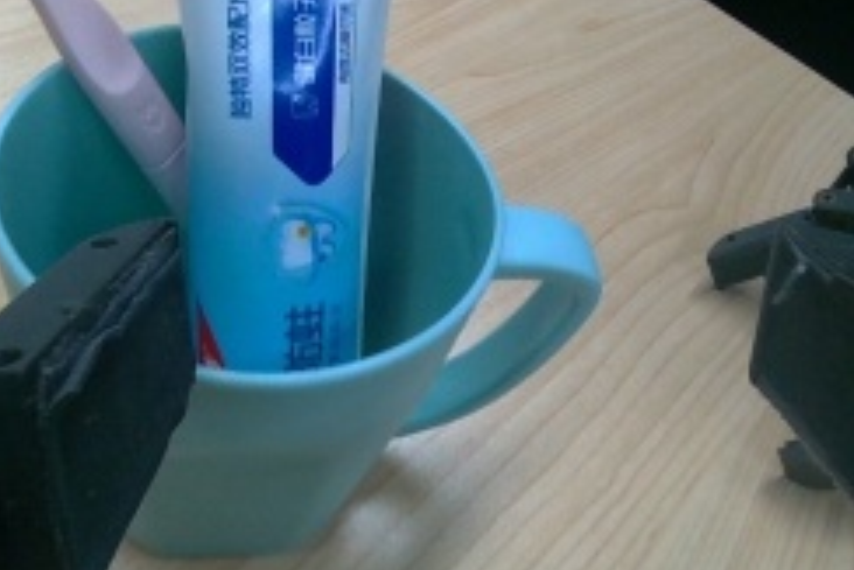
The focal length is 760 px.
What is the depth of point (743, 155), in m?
0.367
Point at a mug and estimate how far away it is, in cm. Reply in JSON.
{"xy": [281, 438], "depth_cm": 12.4}
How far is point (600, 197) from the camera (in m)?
0.316
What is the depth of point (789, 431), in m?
0.262
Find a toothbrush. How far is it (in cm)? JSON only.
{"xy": [99, 54], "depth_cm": 13.3}
